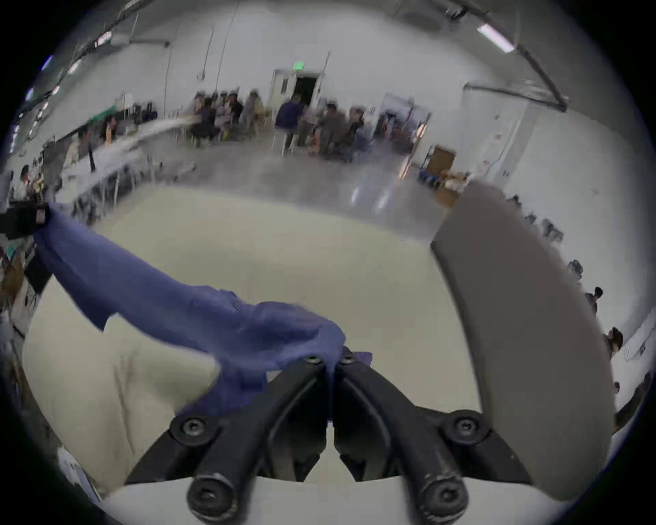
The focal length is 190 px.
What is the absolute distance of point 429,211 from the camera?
121.02 inches

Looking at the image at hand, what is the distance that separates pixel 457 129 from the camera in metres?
4.70

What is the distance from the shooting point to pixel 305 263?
72.8 cm

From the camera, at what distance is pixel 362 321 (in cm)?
60.6

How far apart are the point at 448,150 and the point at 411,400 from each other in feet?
17.60

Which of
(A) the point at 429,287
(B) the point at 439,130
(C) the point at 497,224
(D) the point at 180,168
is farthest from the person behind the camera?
(B) the point at 439,130

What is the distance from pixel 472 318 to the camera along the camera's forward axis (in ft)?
2.10

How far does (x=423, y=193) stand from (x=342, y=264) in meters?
3.98

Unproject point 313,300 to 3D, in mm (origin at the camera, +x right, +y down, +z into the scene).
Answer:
(-47, 124, 619)

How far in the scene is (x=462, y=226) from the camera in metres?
0.81

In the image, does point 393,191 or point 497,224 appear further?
point 393,191

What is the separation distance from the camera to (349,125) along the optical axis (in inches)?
124.38

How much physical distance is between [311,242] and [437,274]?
0.66 m

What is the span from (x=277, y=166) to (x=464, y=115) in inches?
263.55

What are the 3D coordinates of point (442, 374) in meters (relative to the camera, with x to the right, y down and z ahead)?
(0.389, 0.380, 0.515)

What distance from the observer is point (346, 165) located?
3.63 metres

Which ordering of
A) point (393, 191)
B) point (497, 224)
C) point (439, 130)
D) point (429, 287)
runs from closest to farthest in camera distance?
1. point (497, 224)
2. point (429, 287)
3. point (393, 191)
4. point (439, 130)

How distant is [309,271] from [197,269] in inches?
16.09

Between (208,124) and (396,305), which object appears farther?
(208,124)

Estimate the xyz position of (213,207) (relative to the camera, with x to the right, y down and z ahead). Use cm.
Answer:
(-57.3, -27.4, 84.3)

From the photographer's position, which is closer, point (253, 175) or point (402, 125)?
point (253, 175)

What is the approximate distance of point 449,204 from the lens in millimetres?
3611

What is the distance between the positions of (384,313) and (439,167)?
5.04 meters
